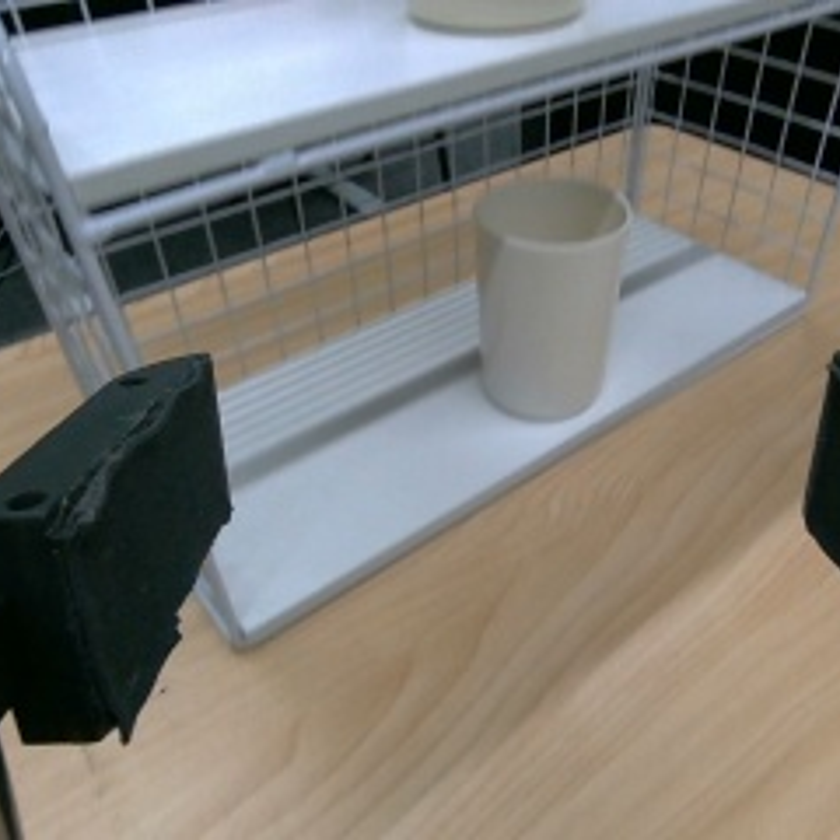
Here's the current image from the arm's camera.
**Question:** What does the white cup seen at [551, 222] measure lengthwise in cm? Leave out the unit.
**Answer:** 11.8

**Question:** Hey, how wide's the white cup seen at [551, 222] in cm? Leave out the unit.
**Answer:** 6.3

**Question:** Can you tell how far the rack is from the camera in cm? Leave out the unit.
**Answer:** 20.3

